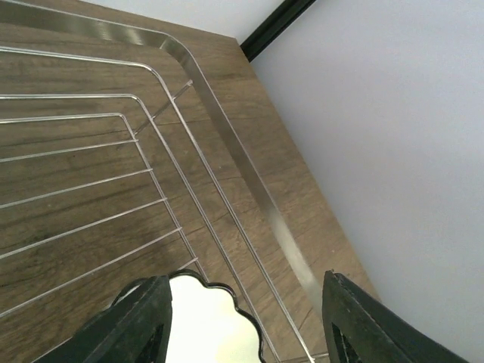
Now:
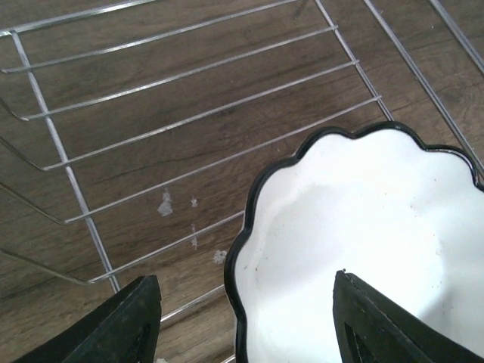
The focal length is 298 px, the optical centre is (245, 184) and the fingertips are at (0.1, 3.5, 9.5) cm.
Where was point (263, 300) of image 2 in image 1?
out of view
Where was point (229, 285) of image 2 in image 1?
out of view
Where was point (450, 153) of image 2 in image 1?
[221, 288]
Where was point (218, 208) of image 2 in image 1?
[19, 344]
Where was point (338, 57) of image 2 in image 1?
[152, 187]
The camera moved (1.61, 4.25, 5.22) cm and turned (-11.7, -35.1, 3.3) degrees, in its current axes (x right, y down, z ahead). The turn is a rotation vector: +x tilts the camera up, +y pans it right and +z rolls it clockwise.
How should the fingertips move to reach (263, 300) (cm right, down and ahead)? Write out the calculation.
Match in image 1: out of view, so can't triangulate
Depth ≈ 14.4 cm
Right of the camera = (x - centre x) · depth / focal length = (263 - 245) · 14.4 / 298 = 0.9 cm
Down from the camera = (y - centre y) · depth / focal length = (300 - 184) · 14.4 / 298 = 5.6 cm
From the fingertips = (right, down, depth) - fingertips = (0.9, 5.6, 14.4) - (0.1, 3.5, 9.5) = (0.8, 2.1, 4.9) cm
Would closing now pinch that exact spot? no
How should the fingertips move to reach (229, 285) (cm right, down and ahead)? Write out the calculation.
Match in image 1: out of view, so can't triangulate
Depth ≈ 10.4 cm
Right of the camera = (x - centre x) · depth / focal length = (229 - 245) · 10.4 / 298 = -0.6 cm
Down from the camera = (y - centre y) · depth / focal length = (285 - 184) · 10.4 / 298 = 3.5 cm
From the fingertips = (right, down, depth) - fingertips = (-0.6, 3.5, 10.4) - (0.1, 3.5, 9.5) = (-0.7, 0.0, 0.9) cm
Would closing now pinch that exact spot? maybe
